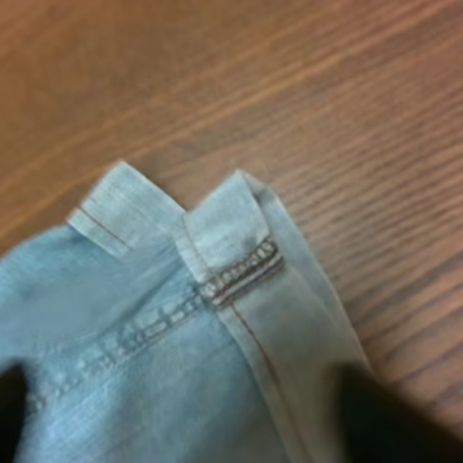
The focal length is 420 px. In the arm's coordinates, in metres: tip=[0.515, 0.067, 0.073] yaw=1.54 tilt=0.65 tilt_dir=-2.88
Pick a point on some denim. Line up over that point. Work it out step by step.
Denim: at (161, 307)
Where the gripper would land: (222, 351)
Gap right in the picture ~ -0.025 m
Gap up in the picture ~ 0.017 m
Picture right, in the arm's axes = (cos(yaw), sin(yaw)) = (cos(1.54), sin(1.54)) = (0.031, 1.000)
Picture up, in the arm's axes = (-sin(yaw), cos(yaw)) = (-1.000, 0.031)
Move = gap right * picture right + gap up * picture up = -0.025 * (0.031, 1.000) + 0.017 * (-1.000, 0.031) = (-0.018, -0.024) m
New position = tip + move = (0.515, 0.067) + (-0.018, -0.024) = (0.497, 0.043) m
Length of the move = sqrt((-0.018)**2 + (-0.024)**2) = 0.030 m
Lined up to begin with (within 0.02 m)? 0.030 >= 0.02, so no
